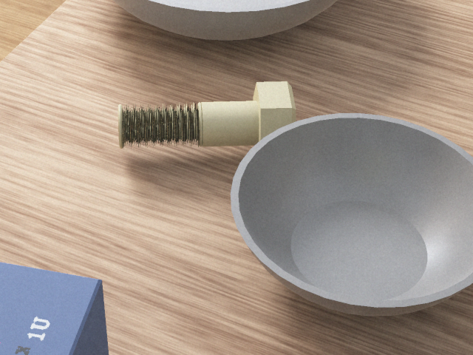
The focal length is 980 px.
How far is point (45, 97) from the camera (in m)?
0.460
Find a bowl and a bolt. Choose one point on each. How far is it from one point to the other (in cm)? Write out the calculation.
Bowl: pixel (359, 212), depth ≈ 40.6 cm
Bolt: pixel (212, 120), depth ≈ 41.6 cm
Offset in the image plane ≈ 7.2 cm
Depth offset = 41.6 - 40.6 = 1.0 cm
Straight-line distance = √(offset in the image plane² + depth offset²) = √(7.2² + 1.0²) = 7.3 cm
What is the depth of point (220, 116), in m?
0.417
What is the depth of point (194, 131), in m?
0.418
